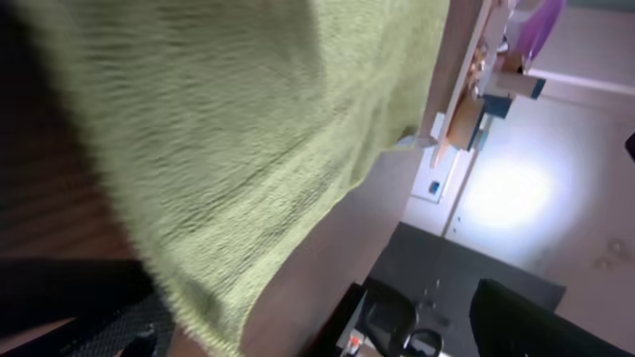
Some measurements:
* **the spot at pixel (x=235, y=231) distance to camera (mm):** 112
* **the spot at pixel (x=317, y=118) distance to camera (mm):** 148
* **the spot at pixel (x=209, y=291) distance to camera (mm):** 108
* **the spot at pixel (x=430, y=306) distance to camera (mm):** 3304
* **the spot at pixel (x=190, y=84) distance to camera (mm):** 78
* **the spot at pixel (x=484, y=233) distance to camera (mm):** 3251
* **measured distance the spot at pixel (x=430, y=306) to the spot at pixel (x=477, y=193) (mm):** 1256
* **Euclidean the spot at pixel (x=317, y=118)–the spot at pixel (x=190, y=84) (mm):** 76
